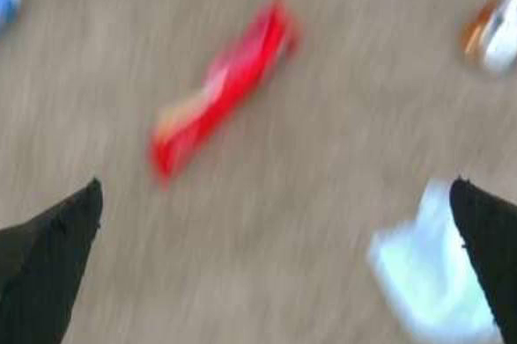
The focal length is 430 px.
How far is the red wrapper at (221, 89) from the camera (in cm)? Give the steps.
Real size ≈ 4.7 cm
Endpoints: (206, 75), (237, 104)
Size in the image = √((237 - 206)² + (104 - 75)²) = 42 px
Depth = focal length × real size / size in the image = 430 × 4.7 / 42 = 48.1 cm
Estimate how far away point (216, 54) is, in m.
0.57
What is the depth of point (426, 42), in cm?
57.3
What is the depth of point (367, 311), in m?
0.40
